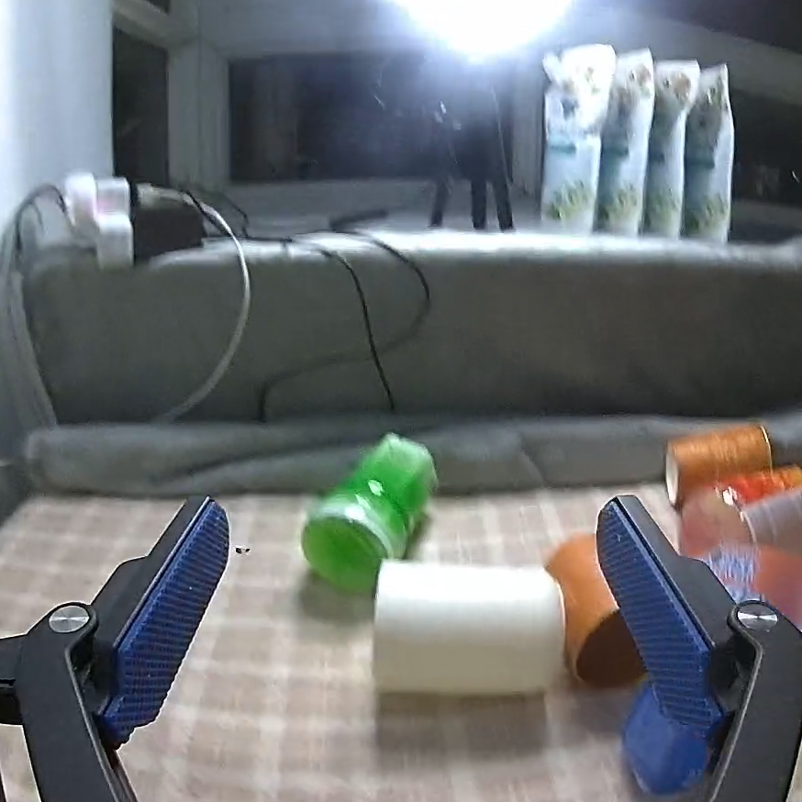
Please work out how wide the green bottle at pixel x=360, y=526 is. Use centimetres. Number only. 6.0
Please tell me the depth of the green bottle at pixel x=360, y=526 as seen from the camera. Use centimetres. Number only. 33.9
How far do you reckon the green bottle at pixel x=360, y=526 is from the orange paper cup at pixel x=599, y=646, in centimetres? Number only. 16.4
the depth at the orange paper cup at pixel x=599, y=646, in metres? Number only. 0.283
